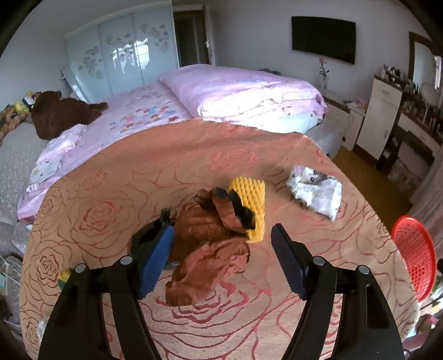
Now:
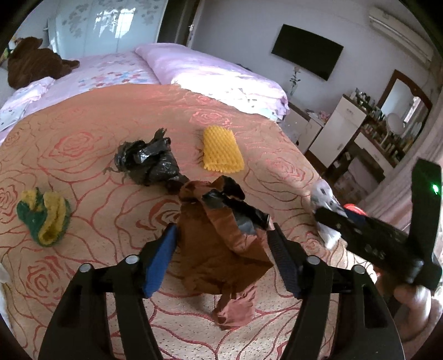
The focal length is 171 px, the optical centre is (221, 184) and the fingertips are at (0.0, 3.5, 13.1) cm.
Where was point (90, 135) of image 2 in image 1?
[111, 205]
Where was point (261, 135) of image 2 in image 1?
[294, 163]
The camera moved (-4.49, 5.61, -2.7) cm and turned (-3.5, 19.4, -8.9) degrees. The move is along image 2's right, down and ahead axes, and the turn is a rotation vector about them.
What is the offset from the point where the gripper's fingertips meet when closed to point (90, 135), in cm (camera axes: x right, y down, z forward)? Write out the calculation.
In image 1: (111, 205)
Lens distortion: too large to triangulate
Estimated depth ≈ 17.5 cm
Right of the camera ≈ -18.0 cm
Down from the camera ≈ -6.8 cm
Offset = (right, down, depth) - fingertips = (-18.0, -6.8, 17.5) - (0.0, 3.5, 13.1) = (-18.0, -10.3, 4.4) cm
If I closed now, would that point be between the fingertips? no
